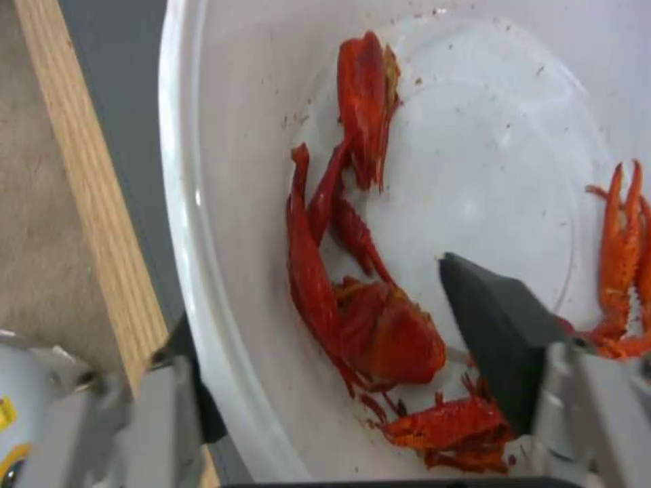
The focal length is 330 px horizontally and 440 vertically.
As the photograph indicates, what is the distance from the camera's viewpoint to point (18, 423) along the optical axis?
54.3 cm

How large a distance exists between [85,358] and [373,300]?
97.2cm

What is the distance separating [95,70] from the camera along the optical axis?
16.7 centimetres

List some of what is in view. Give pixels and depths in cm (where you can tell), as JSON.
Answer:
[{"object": "white bowl", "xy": [420, 170], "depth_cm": 16.5}, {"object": "red crayfish scraps", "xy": [359, 284]}]

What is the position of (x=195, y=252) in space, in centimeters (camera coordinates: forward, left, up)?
(6.8, 2.7, -0.1)

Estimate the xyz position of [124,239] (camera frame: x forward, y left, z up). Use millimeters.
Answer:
(154, 96, 2)

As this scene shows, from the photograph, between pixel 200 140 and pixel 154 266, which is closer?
pixel 200 140

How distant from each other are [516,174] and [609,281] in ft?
0.184

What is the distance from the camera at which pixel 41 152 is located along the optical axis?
91.2 centimetres

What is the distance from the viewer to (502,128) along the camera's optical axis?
0.171 m

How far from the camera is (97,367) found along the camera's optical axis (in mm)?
833

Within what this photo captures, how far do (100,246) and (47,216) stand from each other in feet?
3.247

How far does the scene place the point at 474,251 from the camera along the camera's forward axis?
16.2cm

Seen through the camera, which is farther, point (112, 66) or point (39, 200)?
point (39, 200)

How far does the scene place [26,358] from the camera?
0.636 meters

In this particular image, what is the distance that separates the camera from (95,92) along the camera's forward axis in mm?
165

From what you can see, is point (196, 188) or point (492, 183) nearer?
point (196, 188)

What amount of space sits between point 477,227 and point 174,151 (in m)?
0.142
